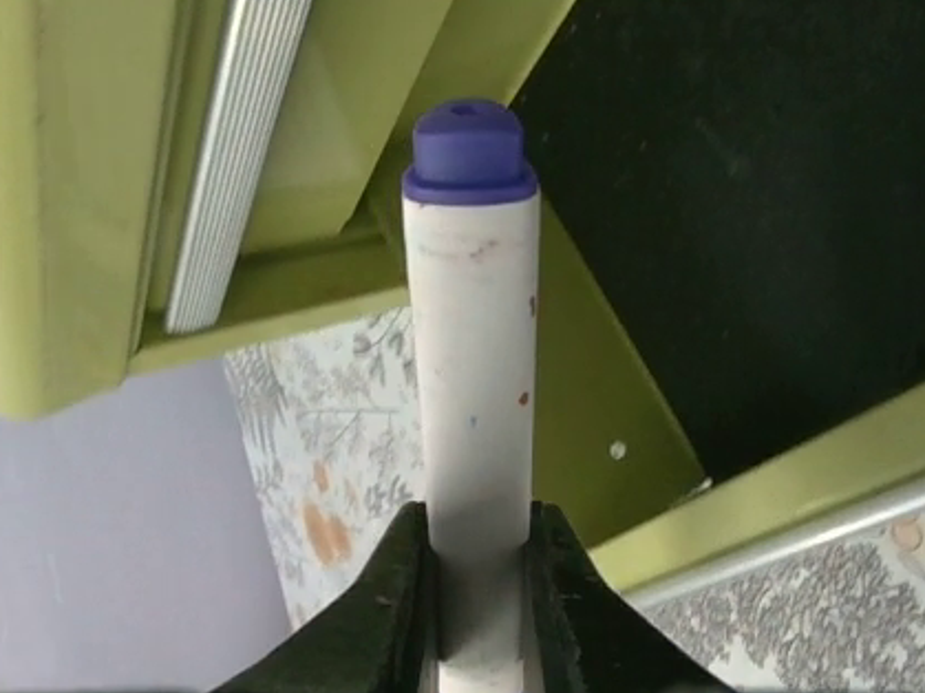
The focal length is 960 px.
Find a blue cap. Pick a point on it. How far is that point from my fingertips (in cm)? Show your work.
Where the fingertips would meet: at (483, 523), depth ≈ 14.9 cm
Blue cap: at (469, 173), depth ≈ 9.2 cm
Ahead = object depth − fingertip depth = 9.2 − 14.9 = -5.7 cm
Right of the fingertips ≈ -0.1 cm
Down from the fingertips ≈ -4.1 cm
Distance = √(ahead² + right² + down²) = √((-5.7)² + (-0.1)² + (-4.1)²) = 7.0 cm
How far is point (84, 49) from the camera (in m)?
0.12
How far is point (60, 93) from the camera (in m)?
0.13
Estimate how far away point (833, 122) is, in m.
0.20
